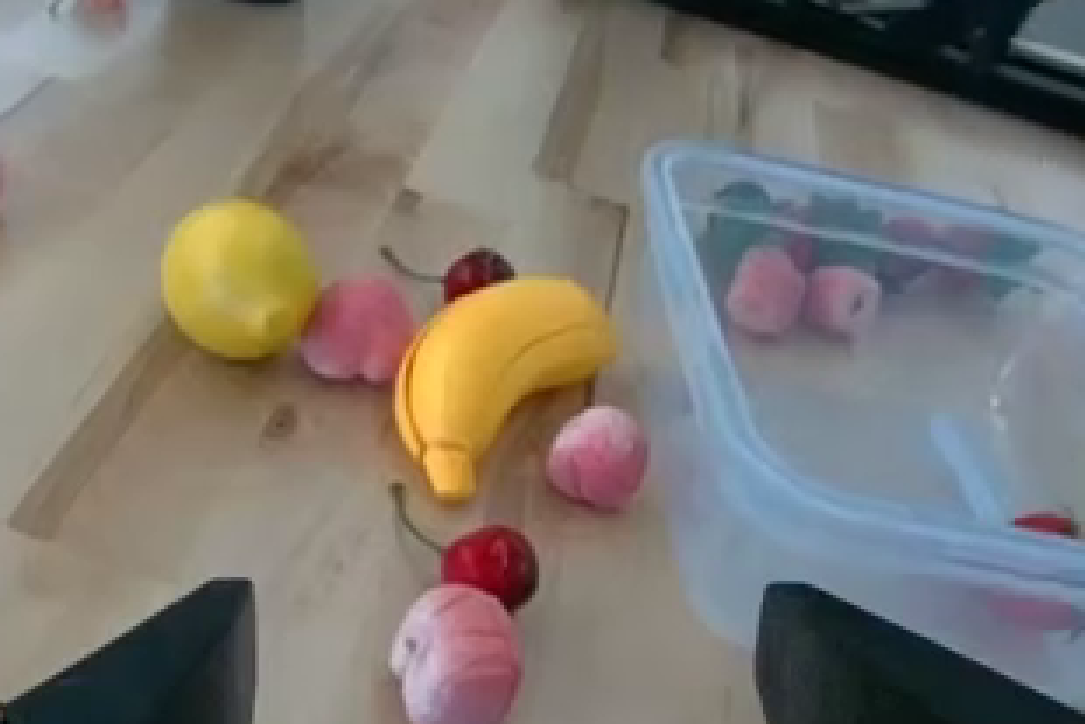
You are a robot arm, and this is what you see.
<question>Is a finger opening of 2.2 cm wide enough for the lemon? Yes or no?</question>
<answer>no</answer>
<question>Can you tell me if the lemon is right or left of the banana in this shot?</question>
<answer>left</answer>
